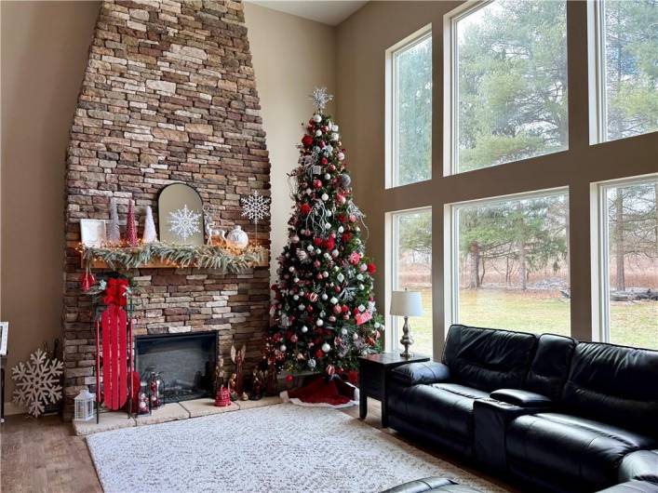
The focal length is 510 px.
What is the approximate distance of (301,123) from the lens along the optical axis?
22.3ft

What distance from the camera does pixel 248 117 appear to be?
596 centimetres

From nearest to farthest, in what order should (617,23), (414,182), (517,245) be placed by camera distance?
(617,23) → (517,245) → (414,182)

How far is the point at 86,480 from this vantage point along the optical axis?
3494 mm

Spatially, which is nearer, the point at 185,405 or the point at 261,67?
the point at 185,405

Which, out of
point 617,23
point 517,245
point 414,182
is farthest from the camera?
point 414,182

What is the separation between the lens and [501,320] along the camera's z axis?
4.80 meters

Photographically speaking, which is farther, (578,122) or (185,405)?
(185,405)

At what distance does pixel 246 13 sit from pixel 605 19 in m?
4.20

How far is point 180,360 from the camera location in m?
5.50

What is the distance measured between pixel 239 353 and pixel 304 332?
863 millimetres

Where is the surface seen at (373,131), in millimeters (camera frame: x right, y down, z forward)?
(555, -1429, 6359)

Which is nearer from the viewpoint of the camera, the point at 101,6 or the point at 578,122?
the point at 578,122

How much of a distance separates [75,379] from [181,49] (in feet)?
11.8

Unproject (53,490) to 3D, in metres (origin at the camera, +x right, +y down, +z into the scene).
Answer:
(-1.80, 1.60, 3.34)

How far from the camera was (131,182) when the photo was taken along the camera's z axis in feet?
17.2

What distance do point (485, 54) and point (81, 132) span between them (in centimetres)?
403

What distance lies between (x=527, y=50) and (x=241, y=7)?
3.29 meters

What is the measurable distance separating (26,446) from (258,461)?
199 cm

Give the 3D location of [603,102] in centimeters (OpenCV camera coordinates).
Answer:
(213, -112, 397)

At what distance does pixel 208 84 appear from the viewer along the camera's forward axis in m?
5.73

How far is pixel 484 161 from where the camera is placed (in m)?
4.95

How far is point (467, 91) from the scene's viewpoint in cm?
520
